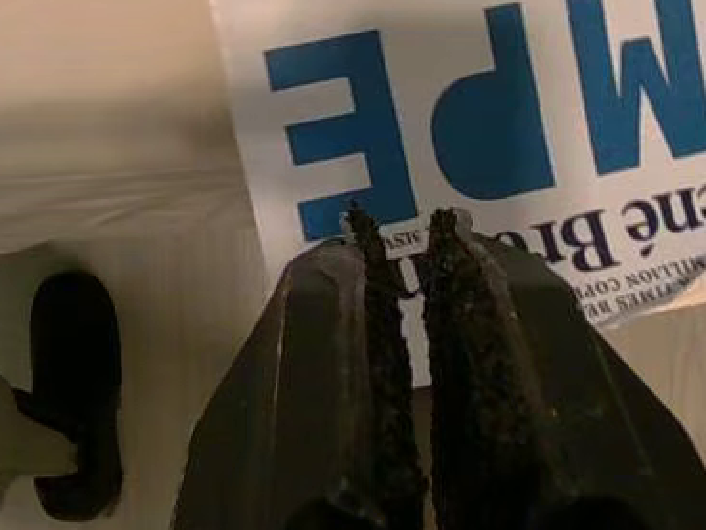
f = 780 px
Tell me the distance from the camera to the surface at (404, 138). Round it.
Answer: Approx. 6 in.
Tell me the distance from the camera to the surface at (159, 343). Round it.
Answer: Approx. 25 in.
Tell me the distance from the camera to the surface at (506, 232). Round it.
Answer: Approx. 7 in.
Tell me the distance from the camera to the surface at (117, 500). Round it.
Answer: Approx. 25 in.
